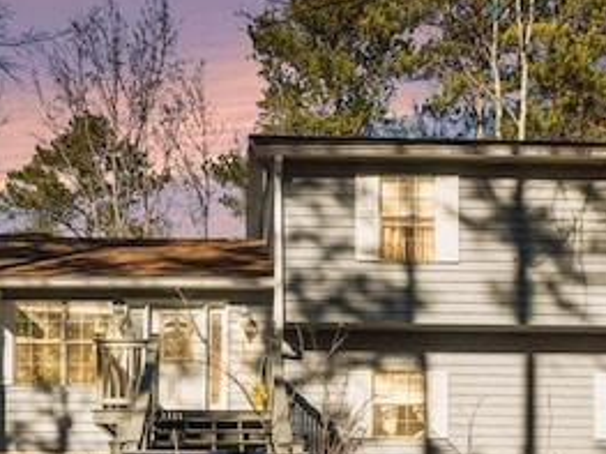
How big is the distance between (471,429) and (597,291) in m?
2.79

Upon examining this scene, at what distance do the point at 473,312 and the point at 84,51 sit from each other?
17.3 metres

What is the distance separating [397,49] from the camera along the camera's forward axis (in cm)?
3114

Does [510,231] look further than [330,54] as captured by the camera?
No

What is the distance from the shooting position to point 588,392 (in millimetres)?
18974

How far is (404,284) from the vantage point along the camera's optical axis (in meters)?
18.3

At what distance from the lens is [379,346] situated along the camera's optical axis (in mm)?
18813

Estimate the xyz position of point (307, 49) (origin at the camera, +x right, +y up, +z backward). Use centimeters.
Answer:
(10, 432, -3066)

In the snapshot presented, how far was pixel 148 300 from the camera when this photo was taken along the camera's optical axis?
1939 centimetres

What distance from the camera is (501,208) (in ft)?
61.3

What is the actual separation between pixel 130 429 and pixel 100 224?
1834 cm

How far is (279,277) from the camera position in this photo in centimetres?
1816

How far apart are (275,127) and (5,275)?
12791 millimetres

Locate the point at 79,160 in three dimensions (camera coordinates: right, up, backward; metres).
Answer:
(-5.92, 1.76, -32.79)

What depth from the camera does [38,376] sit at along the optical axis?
63.2ft

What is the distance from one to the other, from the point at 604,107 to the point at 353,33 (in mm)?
6308

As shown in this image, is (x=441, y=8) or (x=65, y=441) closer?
(x=65, y=441)

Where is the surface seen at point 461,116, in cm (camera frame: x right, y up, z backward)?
(395, 274, -3134)

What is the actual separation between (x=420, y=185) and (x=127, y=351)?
4998 mm

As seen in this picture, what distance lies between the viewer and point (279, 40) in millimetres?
30725

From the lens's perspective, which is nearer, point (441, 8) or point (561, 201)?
point (561, 201)
